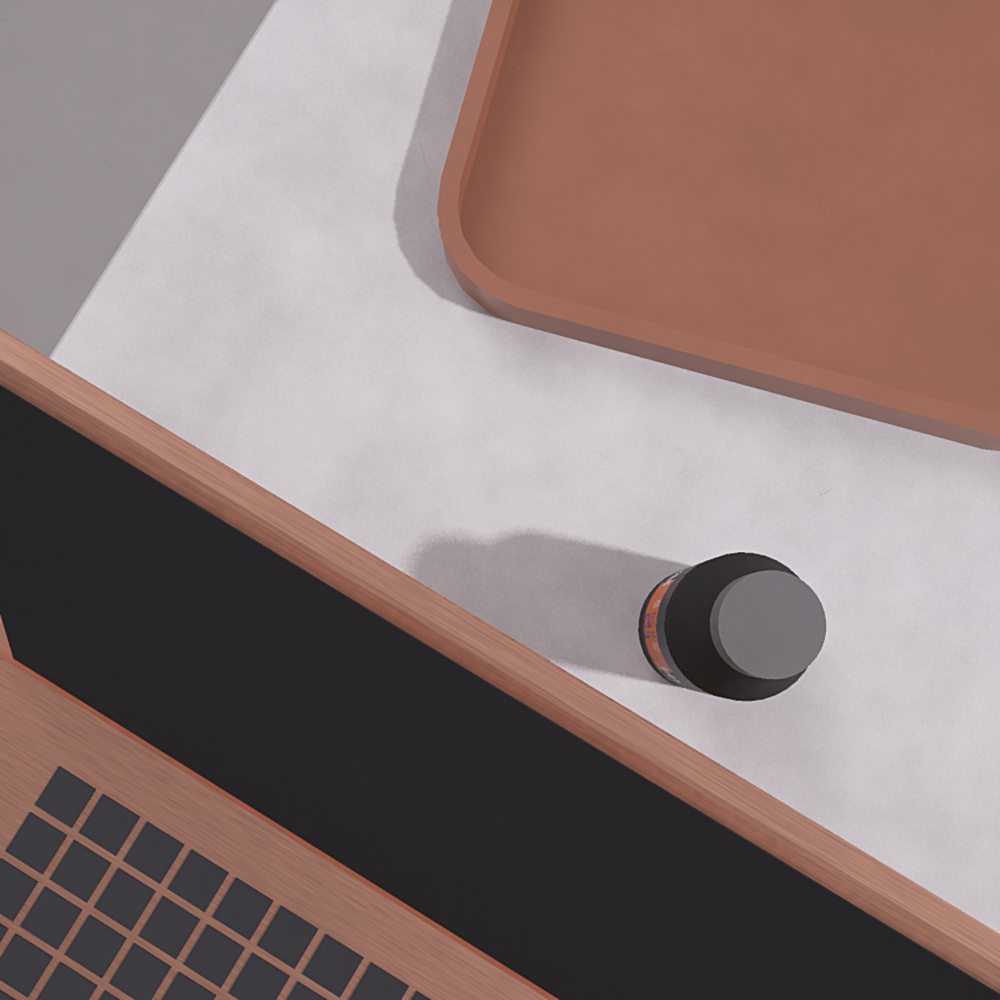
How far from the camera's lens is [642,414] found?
0.465 m

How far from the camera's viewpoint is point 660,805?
0.264m

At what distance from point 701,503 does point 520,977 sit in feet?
0.606

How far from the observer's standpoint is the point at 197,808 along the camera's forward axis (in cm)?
43.6

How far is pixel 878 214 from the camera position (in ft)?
1.547

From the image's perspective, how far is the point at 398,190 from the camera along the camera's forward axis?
1.560ft

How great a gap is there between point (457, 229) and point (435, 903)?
24.1 centimetres

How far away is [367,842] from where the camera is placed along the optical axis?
15.39 inches

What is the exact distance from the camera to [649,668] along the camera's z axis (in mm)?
454

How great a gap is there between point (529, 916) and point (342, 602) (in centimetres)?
15.2

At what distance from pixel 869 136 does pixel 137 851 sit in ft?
1.274

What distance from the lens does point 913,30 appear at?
0.481 m

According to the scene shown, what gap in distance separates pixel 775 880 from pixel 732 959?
0.059m

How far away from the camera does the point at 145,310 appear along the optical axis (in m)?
0.470

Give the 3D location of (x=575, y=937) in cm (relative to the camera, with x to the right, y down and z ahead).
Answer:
(2.3, 13.1, 36.0)

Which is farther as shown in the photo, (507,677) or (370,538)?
(370,538)

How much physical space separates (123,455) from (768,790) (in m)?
0.285

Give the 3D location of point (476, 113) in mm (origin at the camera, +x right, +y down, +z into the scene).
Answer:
(-9, -146, 454)

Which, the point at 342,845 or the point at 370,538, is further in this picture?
the point at 370,538

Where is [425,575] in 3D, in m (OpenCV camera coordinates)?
(-0.028, 0.029, 0.458)

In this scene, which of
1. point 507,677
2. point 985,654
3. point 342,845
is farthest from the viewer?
point 985,654

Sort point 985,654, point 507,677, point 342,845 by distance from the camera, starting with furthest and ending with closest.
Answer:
point 985,654
point 342,845
point 507,677

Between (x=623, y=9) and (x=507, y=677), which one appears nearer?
(x=507, y=677)
